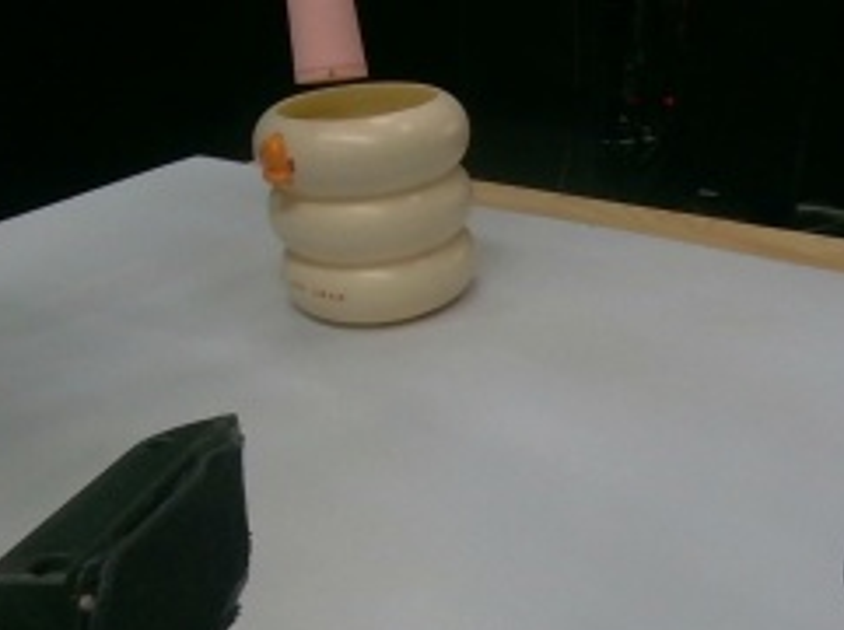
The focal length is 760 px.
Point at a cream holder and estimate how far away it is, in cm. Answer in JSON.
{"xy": [362, 145], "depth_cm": 32.9}
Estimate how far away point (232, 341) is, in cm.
38.2
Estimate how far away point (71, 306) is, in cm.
43.0
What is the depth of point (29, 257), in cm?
50.2
